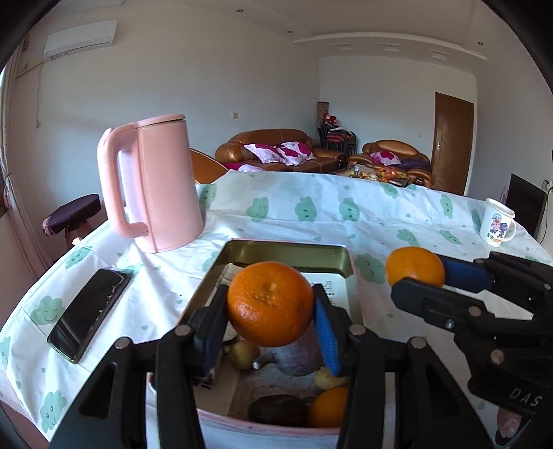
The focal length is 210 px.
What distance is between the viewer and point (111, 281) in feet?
0.763

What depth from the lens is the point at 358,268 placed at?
269 mm

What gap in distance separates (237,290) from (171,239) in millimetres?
264

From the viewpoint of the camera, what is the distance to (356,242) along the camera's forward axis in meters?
0.328

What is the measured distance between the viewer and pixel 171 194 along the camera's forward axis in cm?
29.8

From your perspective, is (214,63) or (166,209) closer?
(166,209)

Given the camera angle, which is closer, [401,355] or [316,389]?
[401,355]

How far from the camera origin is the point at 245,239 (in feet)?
0.860

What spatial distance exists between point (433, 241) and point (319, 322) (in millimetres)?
380

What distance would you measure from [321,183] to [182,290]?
0.353m

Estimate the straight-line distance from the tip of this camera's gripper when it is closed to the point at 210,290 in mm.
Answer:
108

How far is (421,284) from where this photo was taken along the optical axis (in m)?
0.084

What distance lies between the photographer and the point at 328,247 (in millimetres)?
245

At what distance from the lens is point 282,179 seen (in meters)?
0.452

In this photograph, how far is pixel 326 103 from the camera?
12.840 ft

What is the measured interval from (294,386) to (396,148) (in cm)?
421.8

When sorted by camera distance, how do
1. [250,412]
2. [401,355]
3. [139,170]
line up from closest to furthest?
[401,355], [250,412], [139,170]

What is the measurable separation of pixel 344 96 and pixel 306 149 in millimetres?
2001

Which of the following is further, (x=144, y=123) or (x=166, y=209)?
(x=166, y=209)

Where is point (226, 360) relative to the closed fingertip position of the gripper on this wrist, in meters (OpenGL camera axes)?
(-0.039, -0.075, -0.030)

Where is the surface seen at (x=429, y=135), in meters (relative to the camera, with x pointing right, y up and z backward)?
(3.109, 1.983, -2.909)

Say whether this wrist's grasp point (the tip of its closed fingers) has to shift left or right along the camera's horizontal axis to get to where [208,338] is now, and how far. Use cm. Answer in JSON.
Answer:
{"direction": "left", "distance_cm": 2.4}

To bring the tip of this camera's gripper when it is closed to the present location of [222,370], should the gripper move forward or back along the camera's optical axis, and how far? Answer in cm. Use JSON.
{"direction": "forward", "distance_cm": 2.2}

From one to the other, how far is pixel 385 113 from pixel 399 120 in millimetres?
325

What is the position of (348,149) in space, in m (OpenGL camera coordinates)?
(1.543, 1.741, -3.756)

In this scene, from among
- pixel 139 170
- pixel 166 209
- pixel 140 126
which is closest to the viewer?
pixel 140 126

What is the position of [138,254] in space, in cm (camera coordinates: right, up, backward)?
(-21.9, -3.0, -30.1)
